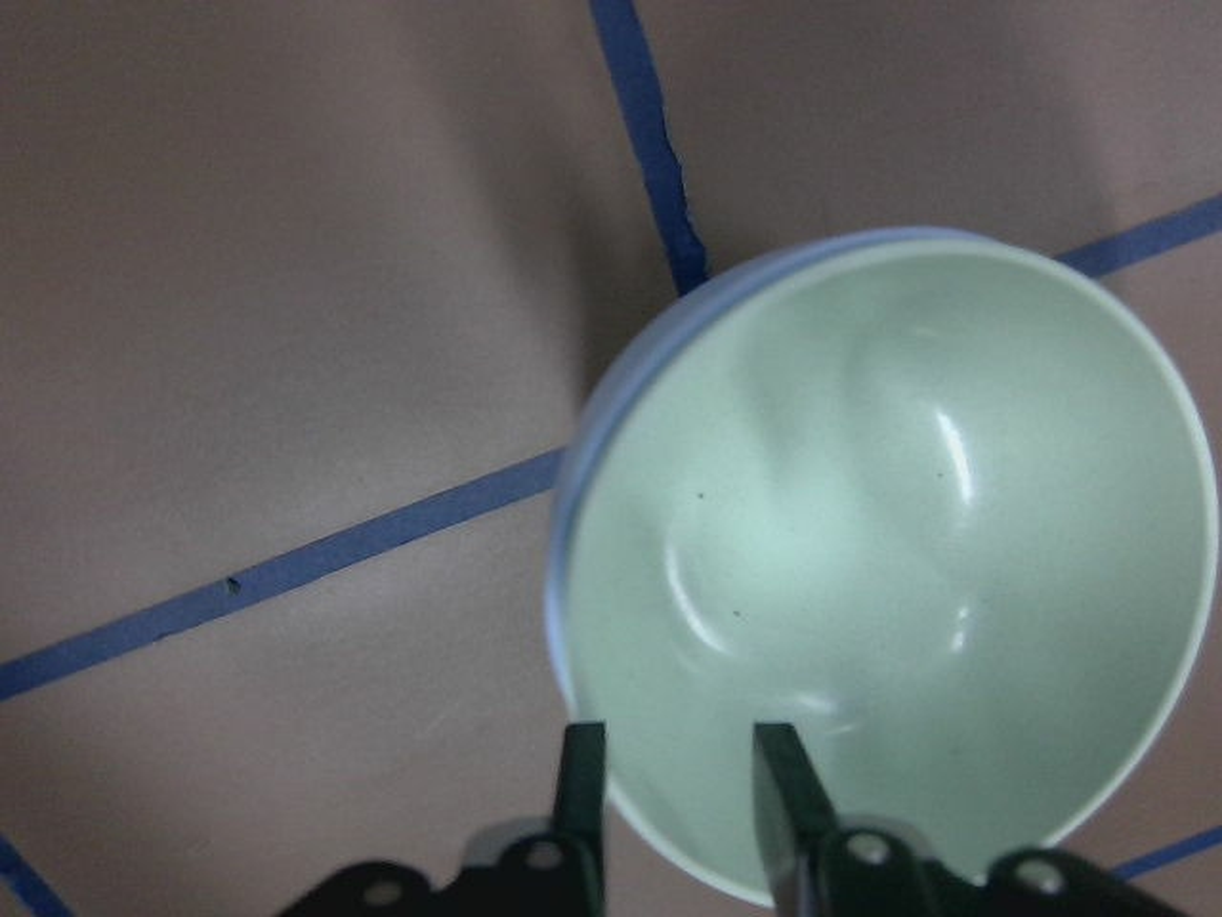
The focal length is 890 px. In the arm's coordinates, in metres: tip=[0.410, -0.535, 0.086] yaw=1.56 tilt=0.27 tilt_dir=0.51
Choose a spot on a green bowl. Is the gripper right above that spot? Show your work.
Green bowl: at (888, 501)
Going straight down, the gripper lands at: (631, 618)
Offset right in the picture ~ 0.070 m
Offset up in the picture ~ 0.019 m
Picture right, in the arm's axes = (cos(yaw), sin(yaw)) = (cos(1.56), sin(1.56)) = (0.011, 1.000)
Picture up, in the arm's axes = (-sin(yaw), cos(yaw)) = (-1.000, 0.011)
Move = offset right * picture right + offset up * picture up = 0.070 * (0.011, 1.000) + 0.019 * (-1.000, 0.011) = (-0.018, 0.070) m
Goal = tip + move = (0.410, -0.535) + (-0.018, 0.070) = (0.392, -0.465) m
Distance to move = sqrt((-0.018)**2 + 0.070**2) = 0.072 m
Lined up (within 0.02 m)? 0.072 >= 0.02, so no
